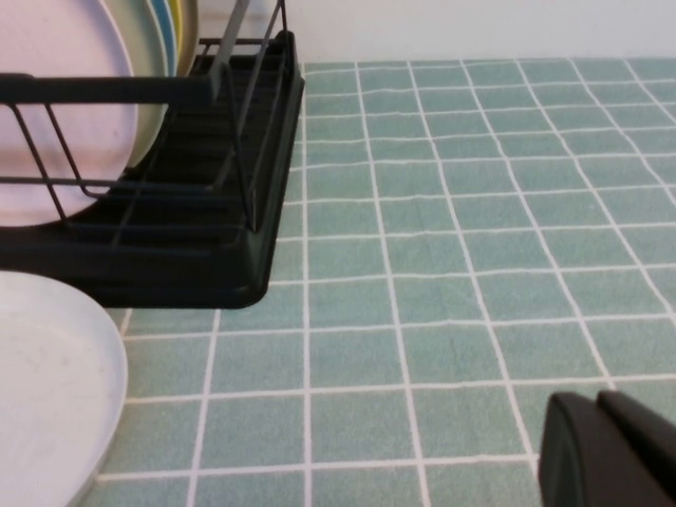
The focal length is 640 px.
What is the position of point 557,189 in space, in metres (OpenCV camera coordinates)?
(0.157, -0.049, 0.443)

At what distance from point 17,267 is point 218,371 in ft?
0.43

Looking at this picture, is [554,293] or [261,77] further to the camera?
[261,77]

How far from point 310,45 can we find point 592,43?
25.7 centimetres

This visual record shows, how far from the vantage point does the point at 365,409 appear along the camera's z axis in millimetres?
314

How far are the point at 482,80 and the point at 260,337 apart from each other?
339 mm

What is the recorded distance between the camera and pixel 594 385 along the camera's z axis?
0.33 metres

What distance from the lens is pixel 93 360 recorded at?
33.0 centimetres

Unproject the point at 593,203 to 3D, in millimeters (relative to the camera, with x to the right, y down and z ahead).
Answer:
(177, -39, 432)

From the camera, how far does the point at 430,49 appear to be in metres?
0.59

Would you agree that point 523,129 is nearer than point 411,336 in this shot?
No

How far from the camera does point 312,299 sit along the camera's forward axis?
14.47 inches

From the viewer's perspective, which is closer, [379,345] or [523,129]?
[379,345]

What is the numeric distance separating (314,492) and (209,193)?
6.44 inches

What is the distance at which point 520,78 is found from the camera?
0.56 metres

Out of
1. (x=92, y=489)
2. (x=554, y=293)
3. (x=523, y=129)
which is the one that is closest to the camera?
(x=92, y=489)

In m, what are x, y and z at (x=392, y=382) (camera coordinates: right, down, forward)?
(0.032, 0.062, 0.326)

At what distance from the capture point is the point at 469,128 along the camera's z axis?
0.51 m

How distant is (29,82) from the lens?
0.28 meters

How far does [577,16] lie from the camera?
56.9 cm

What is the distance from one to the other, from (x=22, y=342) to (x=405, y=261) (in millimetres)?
219

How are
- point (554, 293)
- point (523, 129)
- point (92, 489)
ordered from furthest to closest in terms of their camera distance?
point (523, 129)
point (554, 293)
point (92, 489)

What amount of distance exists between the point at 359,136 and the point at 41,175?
0.24 m
